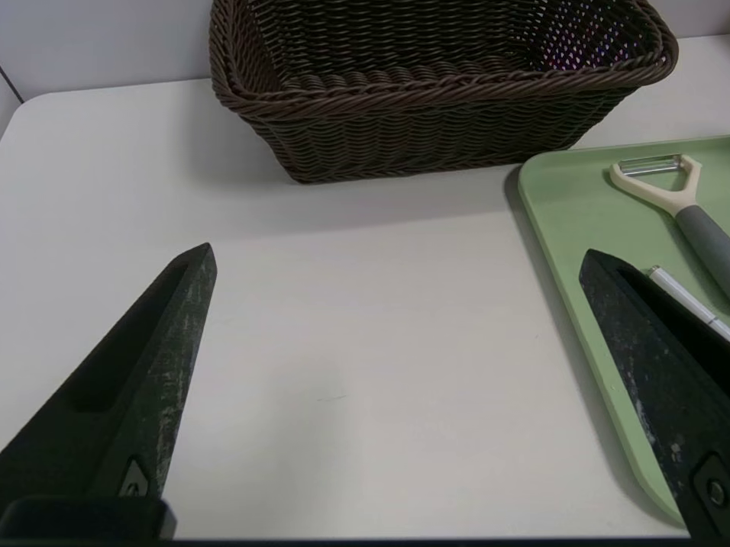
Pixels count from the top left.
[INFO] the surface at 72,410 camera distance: 7cm
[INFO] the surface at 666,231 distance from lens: 35cm
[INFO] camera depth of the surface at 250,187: 39cm
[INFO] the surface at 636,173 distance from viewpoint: 38cm
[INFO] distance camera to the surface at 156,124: 44cm
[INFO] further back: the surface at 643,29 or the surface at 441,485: the surface at 643,29
